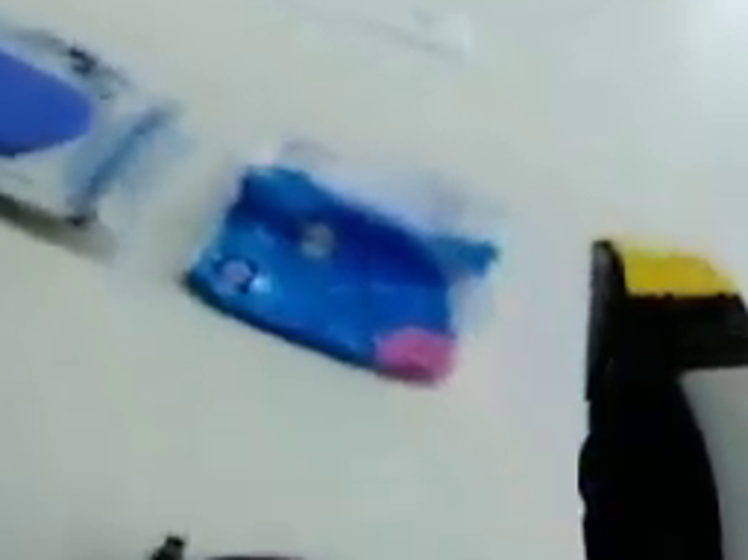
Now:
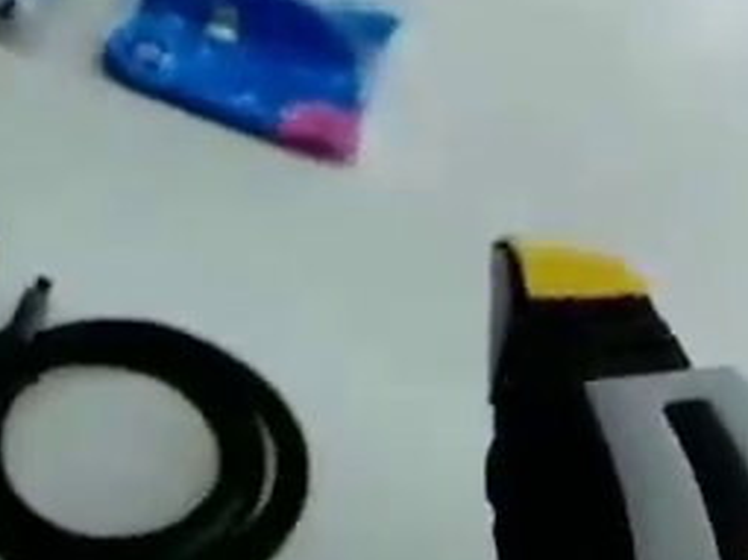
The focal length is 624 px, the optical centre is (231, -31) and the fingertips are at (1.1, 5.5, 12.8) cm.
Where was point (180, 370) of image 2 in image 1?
out of view
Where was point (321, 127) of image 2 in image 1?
[416, 354]
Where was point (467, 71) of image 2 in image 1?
[543, 275]
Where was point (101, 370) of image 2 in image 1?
out of view
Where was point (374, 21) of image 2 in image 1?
[471, 250]
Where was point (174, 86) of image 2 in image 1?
[269, 313]
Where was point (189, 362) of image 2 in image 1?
out of view
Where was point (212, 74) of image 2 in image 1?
[307, 299]
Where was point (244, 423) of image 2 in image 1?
out of view
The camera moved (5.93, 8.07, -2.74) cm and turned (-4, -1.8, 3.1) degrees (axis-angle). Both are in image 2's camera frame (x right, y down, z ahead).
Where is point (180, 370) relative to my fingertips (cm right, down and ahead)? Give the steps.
Match in image 1: out of view, so can't triangulate
Estimated depth ≈ 17.6 cm
Right of the camera ≈ -1.7 cm
Down from the camera ≈ 13.4 cm
From the fingertips = (right, down, depth) - fingertips = (-1.7, 13.4, 17.6) - (1.1, 5.5, 12.8) = (-2.8, 7.9, 4.8) cm
Between the fingers? no
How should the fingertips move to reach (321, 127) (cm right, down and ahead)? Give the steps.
Match in image 1: (416, 354)
Lens distortion: too large to triangulate
Estimated depth ≈ 26.1 cm
Right of the camera ≈ 3.8 cm
Down from the camera ≈ 6.8 cm
From the fingertips = (right, down, depth) - fingertips = (3.8, 6.8, 26.1) - (1.1, 5.5, 12.8) = (2.7, 1.3, 13.3) cm
Between the fingers? no
